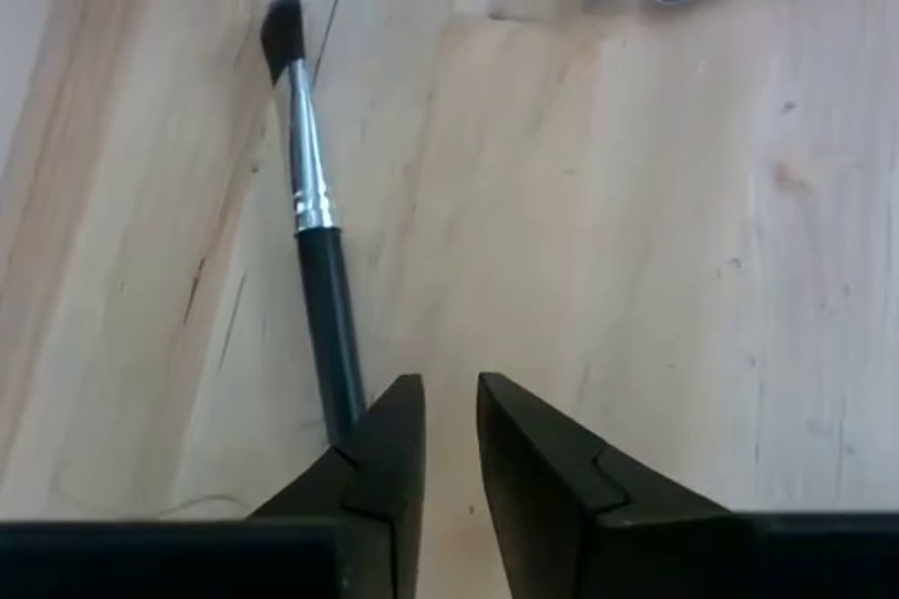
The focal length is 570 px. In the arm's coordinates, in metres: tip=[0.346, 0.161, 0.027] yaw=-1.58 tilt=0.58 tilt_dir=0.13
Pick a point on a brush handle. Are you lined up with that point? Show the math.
Brush handle: pixel (327, 304)
Spot straight below the gripper: (459, 416)
Gap right in the picture ≈ -0.032 m
Gap up in the picture ≈ 0.028 m
Picture right, in the arm's axes = (cos(yaw), sin(yaw)) = (cos(-1.58), sin(-1.58)) = (-0.009, -1.000)
Picture up, in the arm's axes = (-sin(yaw), cos(yaw)) = (1.000, -0.009)
Move = gap right × picture right + gap up × picture up = -0.032 × (-0.009, -1.000) + 0.028 × (1.000, -0.009) = (0.028, 0.032) m
Goal = tip + move = (0.346, 0.161) + (0.028, 0.032) = (0.374, 0.193) m
Length of the move = √(0.028² + 0.032²) = 0.043 m
Lined up (within 0.02 m)? 0.043 ≥ 0.02, so no
